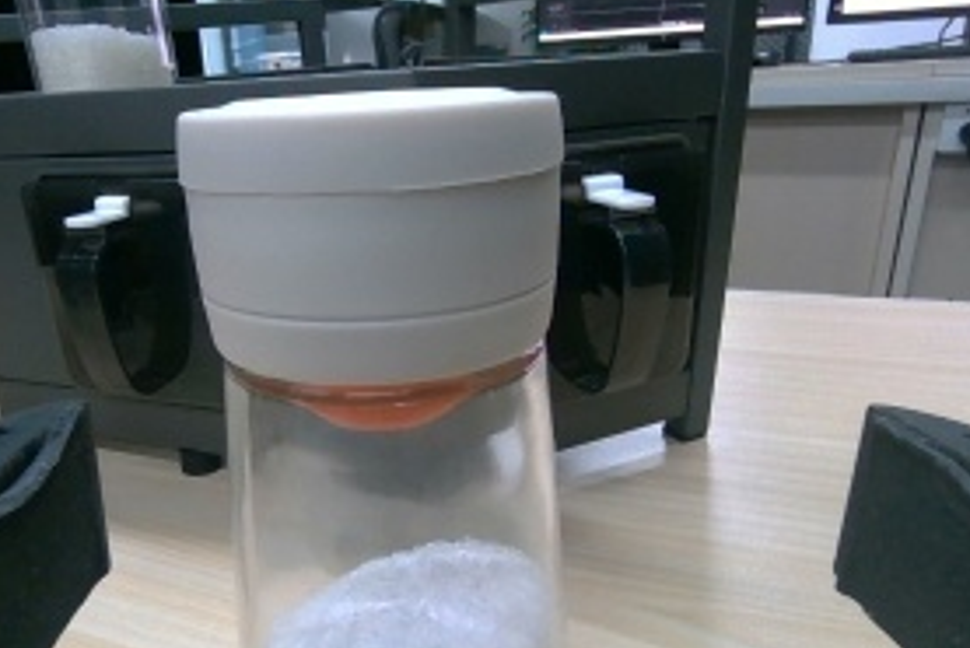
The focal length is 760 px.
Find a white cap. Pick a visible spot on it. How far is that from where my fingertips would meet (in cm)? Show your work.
Where the fingertips would meet: pixel (457, 431), depth ≈ 11.2 cm
White cap: pixel (376, 197), depth ≈ 9.8 cm
Forward = object depth - fingertip depth = 9.8 - 11.2 = -1.4 cm
Right of the fingertips ≈ -1.2 cm
Down from the fingertips ≈ -3.1 cm
Total distance = √(forward² + right² + down²) = √((-1.4)² + (-1.2)² + (-3.1)²) = 3.6 cm
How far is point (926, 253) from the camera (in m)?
1.536
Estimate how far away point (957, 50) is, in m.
1.620
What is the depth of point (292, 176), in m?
0.098
